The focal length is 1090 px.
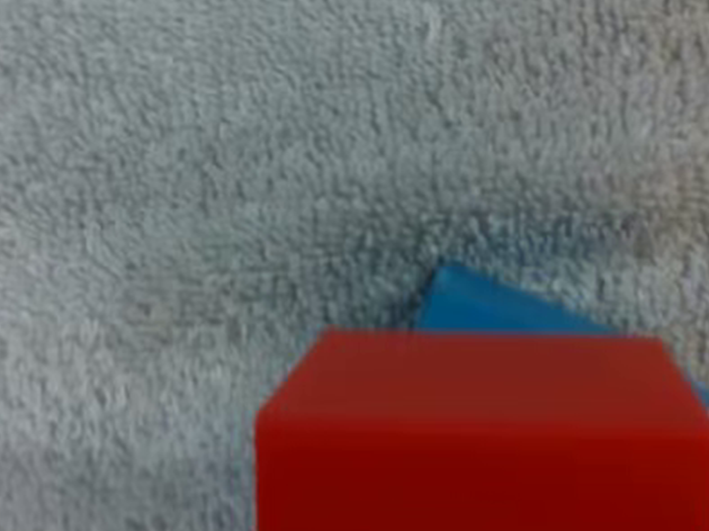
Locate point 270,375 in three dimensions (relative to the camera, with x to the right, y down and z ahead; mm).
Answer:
(-14, 19, 188)

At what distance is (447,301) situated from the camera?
0.514 feet

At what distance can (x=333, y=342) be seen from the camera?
0.390 ft

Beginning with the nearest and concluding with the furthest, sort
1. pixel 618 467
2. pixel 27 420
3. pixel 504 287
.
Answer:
pixel 618 467 < pixel 504 287 < pixel 27 420

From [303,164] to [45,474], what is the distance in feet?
0.231

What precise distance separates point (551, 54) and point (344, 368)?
0.088 metres

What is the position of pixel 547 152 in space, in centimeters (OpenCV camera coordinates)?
(3.2, -1.9, 17.8)

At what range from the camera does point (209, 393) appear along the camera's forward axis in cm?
18.9

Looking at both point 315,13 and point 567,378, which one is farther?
point 315,13

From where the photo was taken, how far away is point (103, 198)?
185mm

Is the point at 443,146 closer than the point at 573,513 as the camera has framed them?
No

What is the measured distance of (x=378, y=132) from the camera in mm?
180

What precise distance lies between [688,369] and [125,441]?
0.097 metres

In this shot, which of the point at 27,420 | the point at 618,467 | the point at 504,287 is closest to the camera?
the point at 618,467

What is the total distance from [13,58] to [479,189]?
78mm

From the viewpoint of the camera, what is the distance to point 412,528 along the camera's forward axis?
0.297 feet

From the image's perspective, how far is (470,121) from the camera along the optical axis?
179 mm

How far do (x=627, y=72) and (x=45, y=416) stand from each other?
0.113m

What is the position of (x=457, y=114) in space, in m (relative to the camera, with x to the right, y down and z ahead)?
(0.017, -0.025, 0.178)

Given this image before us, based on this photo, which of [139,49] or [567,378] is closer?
[567,378]

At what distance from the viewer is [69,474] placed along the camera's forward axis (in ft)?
0.633

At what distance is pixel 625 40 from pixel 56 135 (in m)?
0.093

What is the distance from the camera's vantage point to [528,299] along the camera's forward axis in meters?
0.167
